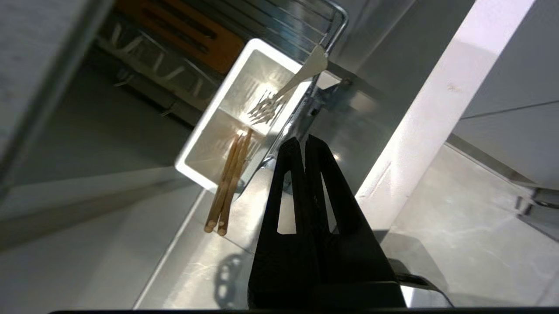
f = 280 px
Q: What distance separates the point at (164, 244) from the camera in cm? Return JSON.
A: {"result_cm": 45.0}
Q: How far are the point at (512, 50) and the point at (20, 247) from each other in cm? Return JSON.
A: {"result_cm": 52.0}
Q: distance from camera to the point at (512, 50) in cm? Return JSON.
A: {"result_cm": 35.3}
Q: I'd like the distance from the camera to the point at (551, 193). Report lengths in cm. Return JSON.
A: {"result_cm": 72.5}
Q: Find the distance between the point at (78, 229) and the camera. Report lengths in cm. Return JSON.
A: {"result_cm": 21.9}
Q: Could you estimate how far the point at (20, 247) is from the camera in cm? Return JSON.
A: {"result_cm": 16.8}
